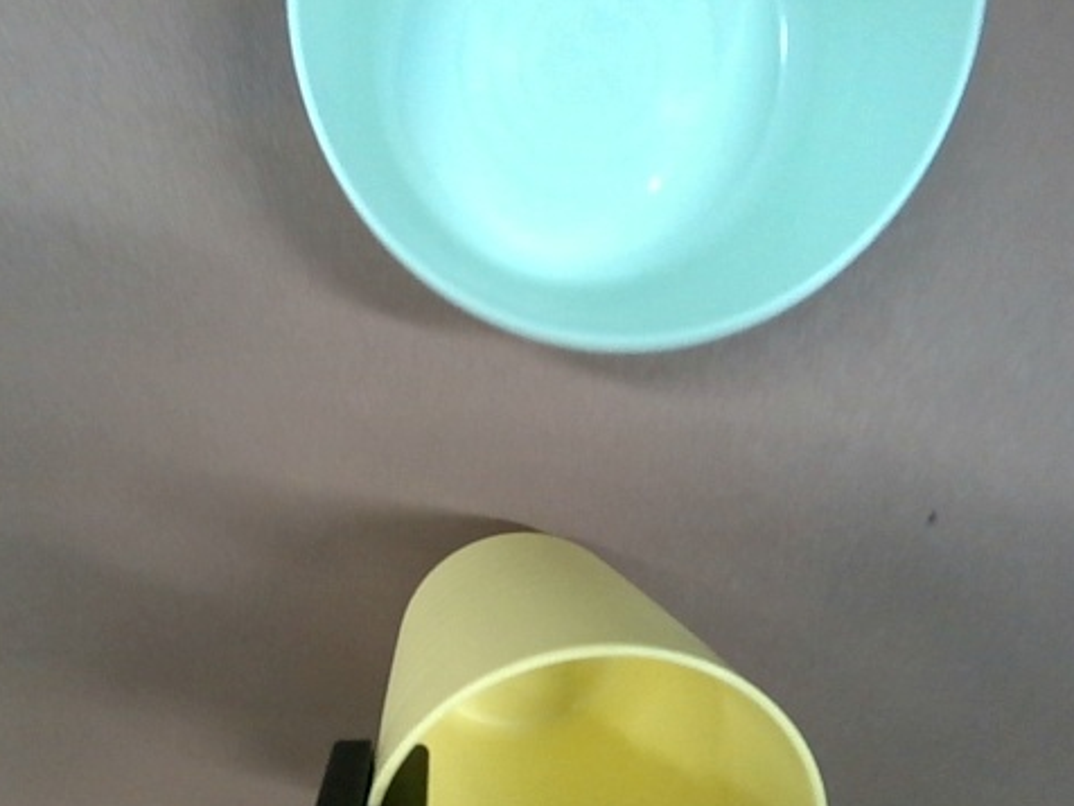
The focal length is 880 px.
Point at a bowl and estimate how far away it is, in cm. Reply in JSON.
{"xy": [628, 127], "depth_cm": 19.4}
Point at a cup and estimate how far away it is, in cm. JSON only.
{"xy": [608, 737], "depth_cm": 19.9}
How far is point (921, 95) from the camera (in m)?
0.16
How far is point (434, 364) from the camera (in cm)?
20.6
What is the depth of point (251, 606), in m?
0.22
